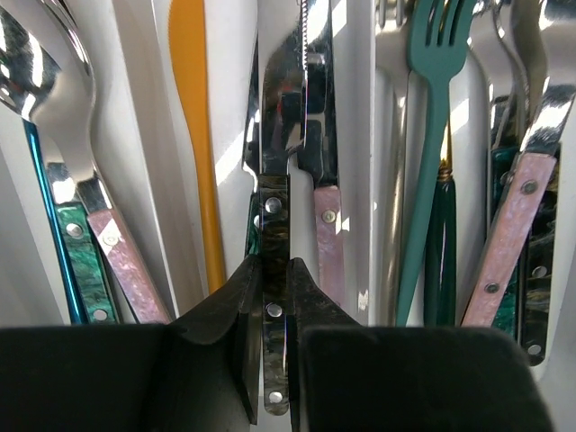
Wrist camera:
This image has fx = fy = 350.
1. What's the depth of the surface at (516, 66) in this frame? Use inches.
5.0 inches
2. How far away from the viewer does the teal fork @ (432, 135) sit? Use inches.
5.4 inches
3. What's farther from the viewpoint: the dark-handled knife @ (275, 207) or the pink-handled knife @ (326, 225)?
the pink-handled knife
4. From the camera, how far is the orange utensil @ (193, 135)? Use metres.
0.146 metres
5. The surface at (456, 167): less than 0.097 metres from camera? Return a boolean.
false
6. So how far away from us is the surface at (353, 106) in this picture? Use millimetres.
140 millimetres
